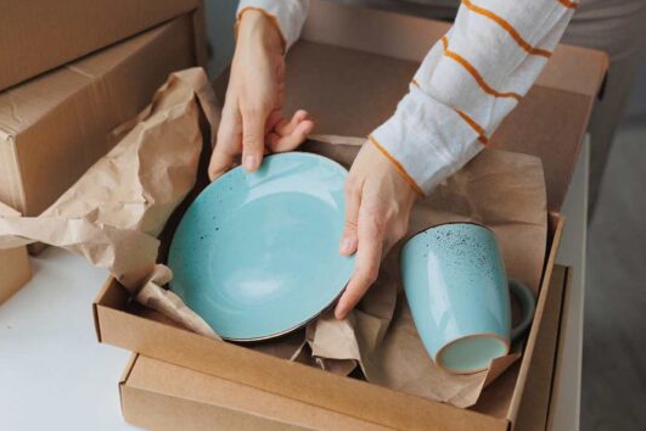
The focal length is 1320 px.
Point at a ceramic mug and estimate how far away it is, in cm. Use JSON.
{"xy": [462, 296], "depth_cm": 95.2}
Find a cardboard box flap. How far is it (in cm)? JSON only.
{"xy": [387, 73], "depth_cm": 130.2}
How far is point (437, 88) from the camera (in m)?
1.035
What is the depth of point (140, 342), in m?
0.996
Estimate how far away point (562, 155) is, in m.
1.180
